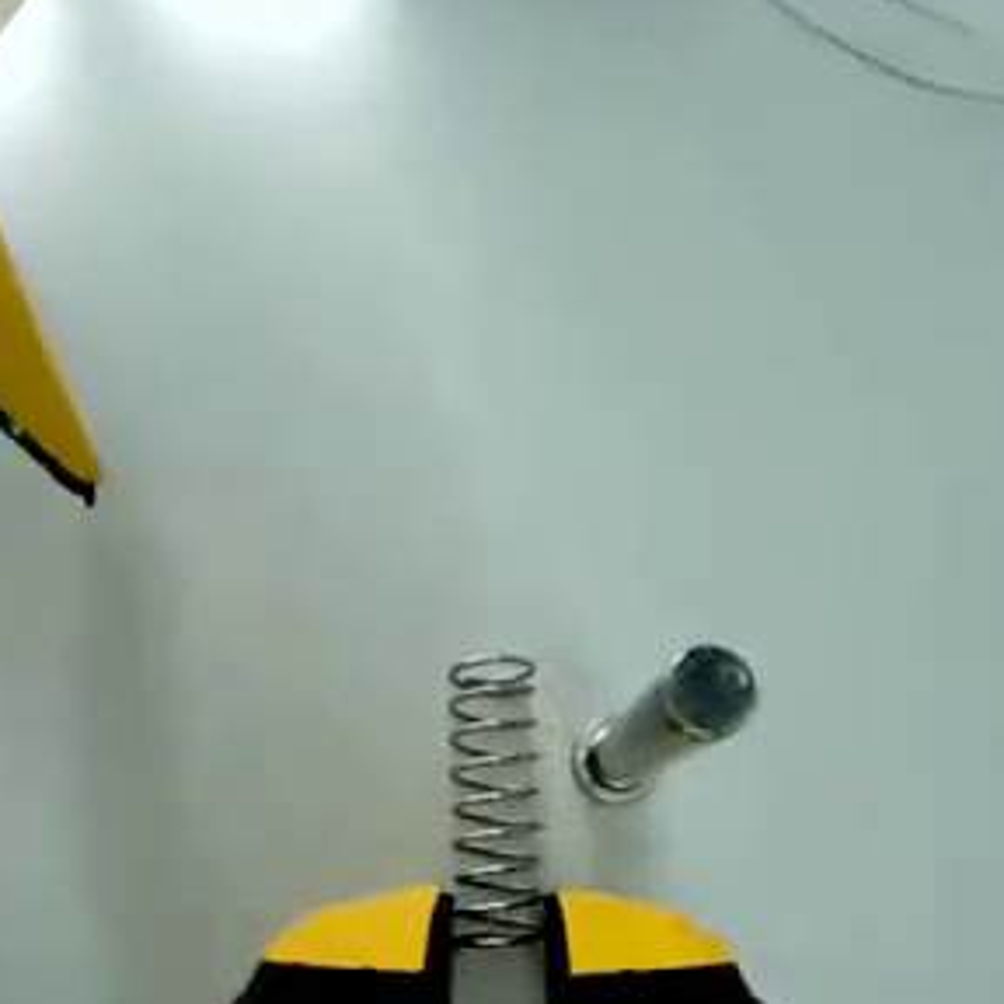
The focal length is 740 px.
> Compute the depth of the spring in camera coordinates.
12.9 cm
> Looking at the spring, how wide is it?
1.6 cm
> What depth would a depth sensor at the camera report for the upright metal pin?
8.6 cm
